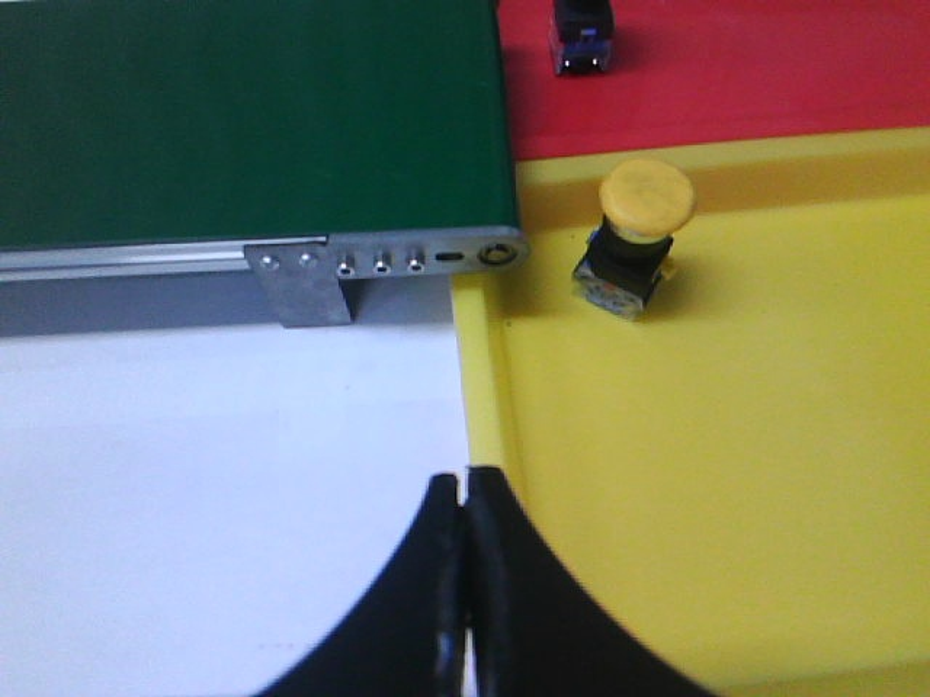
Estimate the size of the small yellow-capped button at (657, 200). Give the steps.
Physical size ≈ 3.5 cm
Edges: (600, 200), (693, 200)
Size in pixels = 693 - 600 = 93 px
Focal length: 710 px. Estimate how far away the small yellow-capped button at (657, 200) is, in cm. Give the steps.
Distance = focal length · physical size / size in pixels = 710 · 3.5 / 93 = 26.7 cm
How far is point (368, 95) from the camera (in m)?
0.319
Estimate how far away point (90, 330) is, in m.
0.346
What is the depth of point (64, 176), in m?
0.298
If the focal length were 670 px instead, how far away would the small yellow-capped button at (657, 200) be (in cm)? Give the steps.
Distance = focal length · physical size / size in pixels = 670 · 3.5 / 93 = 25.2 cm
